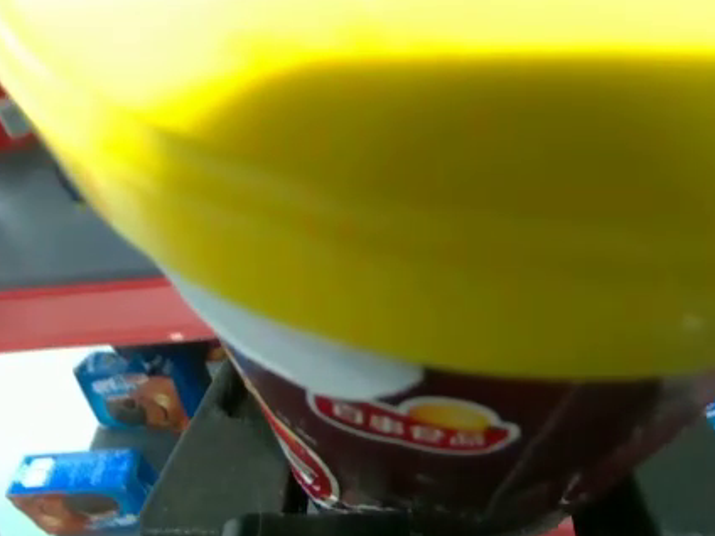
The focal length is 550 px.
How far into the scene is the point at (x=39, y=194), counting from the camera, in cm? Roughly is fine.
41 centimetres
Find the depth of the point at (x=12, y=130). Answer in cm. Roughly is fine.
45 centimetres
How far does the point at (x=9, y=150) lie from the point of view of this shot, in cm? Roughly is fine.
45 centimetres
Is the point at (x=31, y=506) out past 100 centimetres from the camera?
no
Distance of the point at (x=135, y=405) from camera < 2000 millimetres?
yes
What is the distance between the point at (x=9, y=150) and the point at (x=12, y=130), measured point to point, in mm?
16 millimetres
